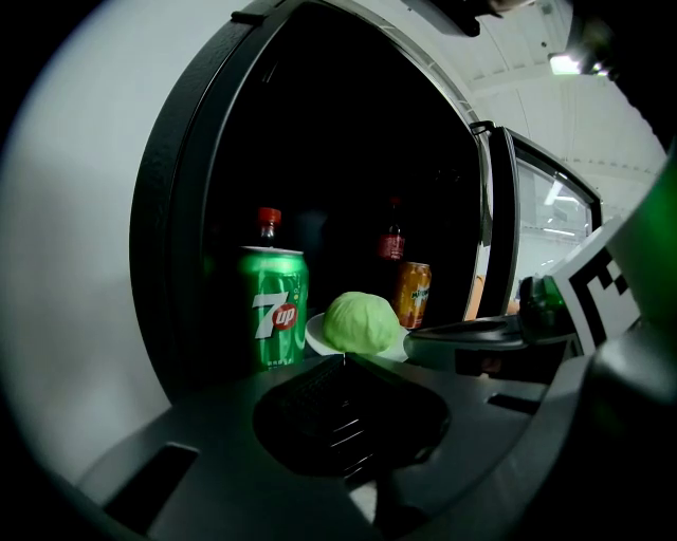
### The surface at (274, 255) and the surface at (333, 310): which of them is farther from the lens? Answer in JSON.
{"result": "surface at (333, 310)"}

### Distance of the green can located at (272, 306) from the lens, in cm? Answer in JSON.
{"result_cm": 10.3}

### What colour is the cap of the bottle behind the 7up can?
Red

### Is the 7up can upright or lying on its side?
Upright

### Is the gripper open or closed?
Open

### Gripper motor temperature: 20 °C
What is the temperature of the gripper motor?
The gripper motor is at 20 °C.

